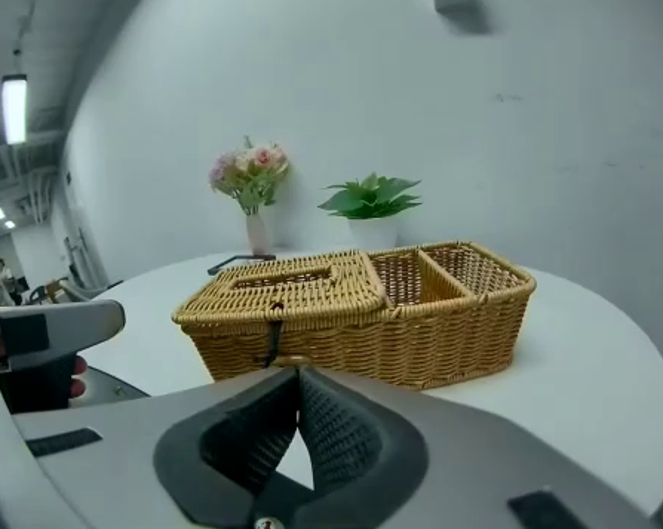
1. If I'm looking through this camera, how far away is the box @ (355, 311)?
1: 527 millimeters 2: 88 millimeters 3: 290 millimeters 4: 160 millimeters
4
2. Distance of the surface at (230, 260) from the lens?
1: 938 millimeters 2: 630 millimeters
2
3. Let me know whether the surface at (242, 350) is farther from the camera than 100 millimeters.
1: Yes 2: No
1
4. How far is the surface at (205, 168) from me, looking through this camera?
1: 704 millimeters 2: 449 millimeters
1
